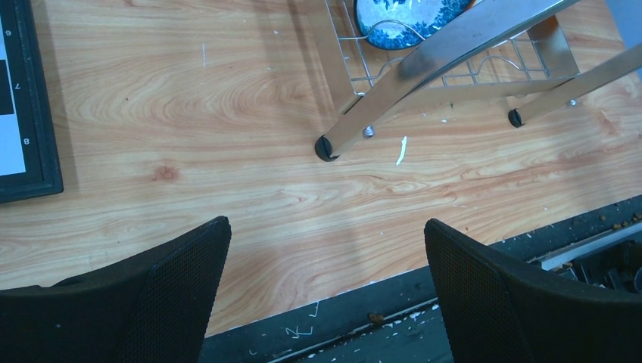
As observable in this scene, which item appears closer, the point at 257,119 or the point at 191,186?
the point at 191,186

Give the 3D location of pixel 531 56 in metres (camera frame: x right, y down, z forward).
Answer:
(0.284, -0.178, 0.448)

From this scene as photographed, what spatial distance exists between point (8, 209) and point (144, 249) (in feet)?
0.254

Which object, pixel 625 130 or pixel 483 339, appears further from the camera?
pixel 625 130

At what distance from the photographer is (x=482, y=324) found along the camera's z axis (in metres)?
0.094

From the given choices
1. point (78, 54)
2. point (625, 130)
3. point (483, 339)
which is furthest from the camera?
point (625, 130)

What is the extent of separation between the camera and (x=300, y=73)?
0.295 meters

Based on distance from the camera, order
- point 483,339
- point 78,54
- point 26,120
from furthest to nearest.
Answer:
point 78,54
point 26,120
point 483,339

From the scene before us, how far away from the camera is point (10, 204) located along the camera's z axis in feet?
0.632

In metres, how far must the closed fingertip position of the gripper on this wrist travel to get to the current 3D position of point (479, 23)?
0.117

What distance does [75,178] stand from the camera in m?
0.208

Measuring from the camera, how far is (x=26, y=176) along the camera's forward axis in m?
0.182

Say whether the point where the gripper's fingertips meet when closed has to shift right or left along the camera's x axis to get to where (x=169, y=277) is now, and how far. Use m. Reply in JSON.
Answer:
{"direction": "left", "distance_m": 0.045}

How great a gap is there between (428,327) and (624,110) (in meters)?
0.511

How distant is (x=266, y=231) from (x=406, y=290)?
14.8cm

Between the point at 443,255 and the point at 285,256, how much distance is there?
0.147 metres

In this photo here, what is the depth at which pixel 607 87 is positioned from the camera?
20.07 inches

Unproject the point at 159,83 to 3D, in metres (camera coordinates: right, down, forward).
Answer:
(-0.126, -0.076, 0.244)

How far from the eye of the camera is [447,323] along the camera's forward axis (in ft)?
0.402

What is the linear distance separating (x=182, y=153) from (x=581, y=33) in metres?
0.628

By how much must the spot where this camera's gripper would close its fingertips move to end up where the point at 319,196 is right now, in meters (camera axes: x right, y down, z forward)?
(-0.005, -0.009, 0.123)

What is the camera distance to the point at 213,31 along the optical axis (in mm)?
272

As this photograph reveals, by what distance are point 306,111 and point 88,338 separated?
0.245m

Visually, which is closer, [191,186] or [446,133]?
[191,186]

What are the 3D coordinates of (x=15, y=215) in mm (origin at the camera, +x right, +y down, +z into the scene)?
(-185, 18, 192)

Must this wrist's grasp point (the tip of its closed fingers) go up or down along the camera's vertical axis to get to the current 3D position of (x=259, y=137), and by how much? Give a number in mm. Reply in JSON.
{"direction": "up", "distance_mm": 57}

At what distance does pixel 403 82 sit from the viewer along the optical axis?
0.607 feet
